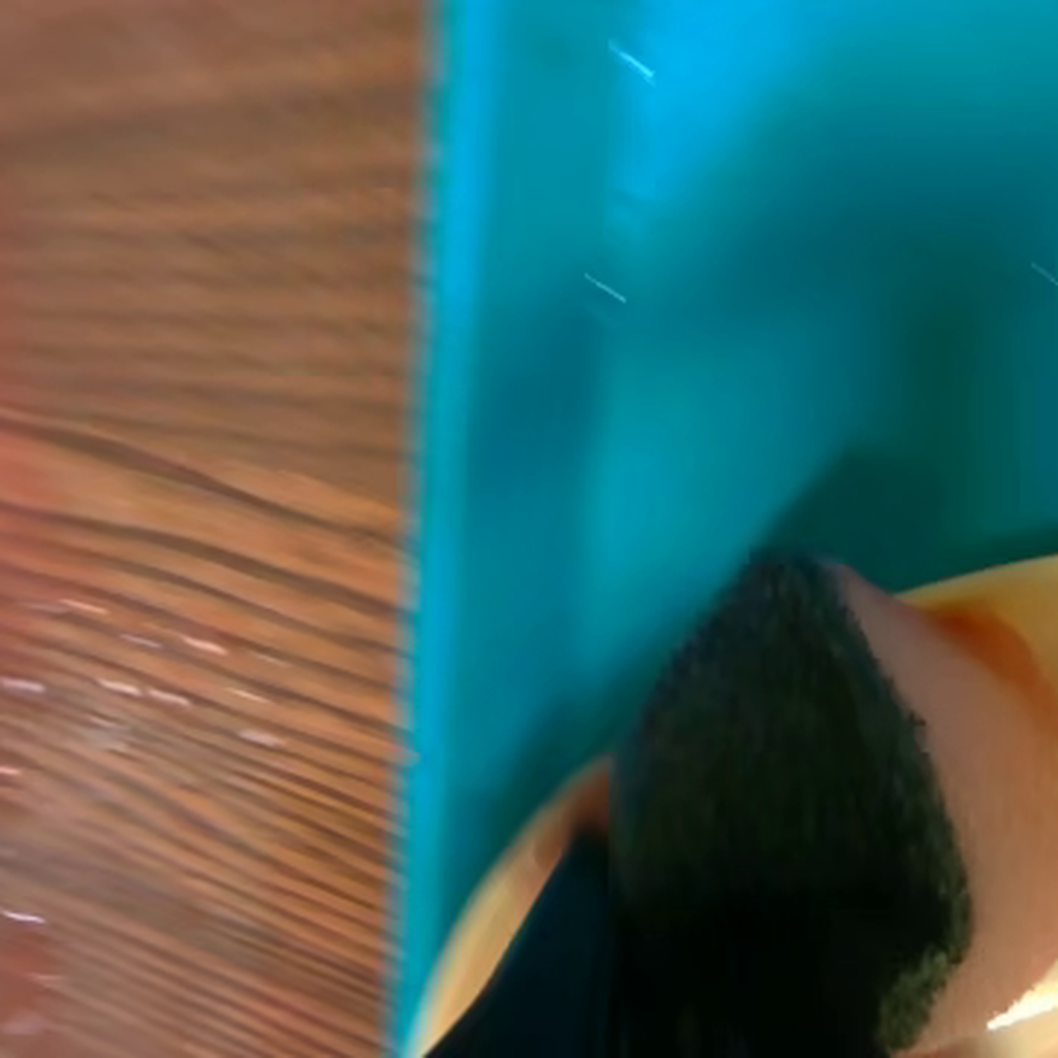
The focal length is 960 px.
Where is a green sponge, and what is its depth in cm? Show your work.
Location: (783, 836)
Edge pixels: (616, 869), (933, 771)
Apparent size = √((933 − 616)² + (869 − 771)²) = 332 px
Actual size ≈ 2.6 cm
Depth = focal length × actual size / apparent size = 960 × 2.6 / 332 = 7.5 cm
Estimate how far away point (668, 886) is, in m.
0.072
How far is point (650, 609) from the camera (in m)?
0.111
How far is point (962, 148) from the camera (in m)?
0.092
